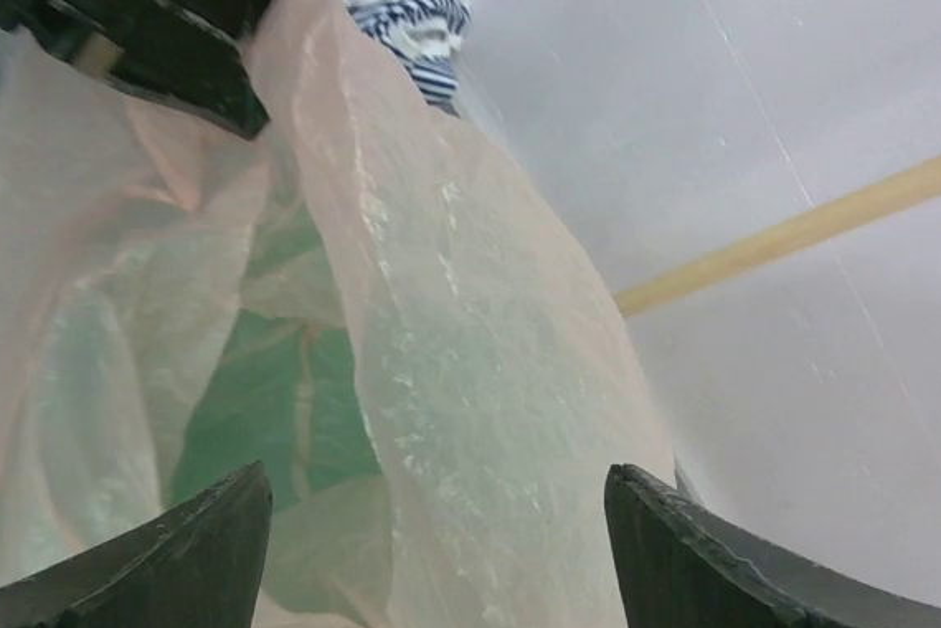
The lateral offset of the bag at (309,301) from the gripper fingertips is 5 centimetres to the left.
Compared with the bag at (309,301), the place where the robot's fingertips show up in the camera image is lower.
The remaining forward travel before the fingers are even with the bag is 12 centimetres.
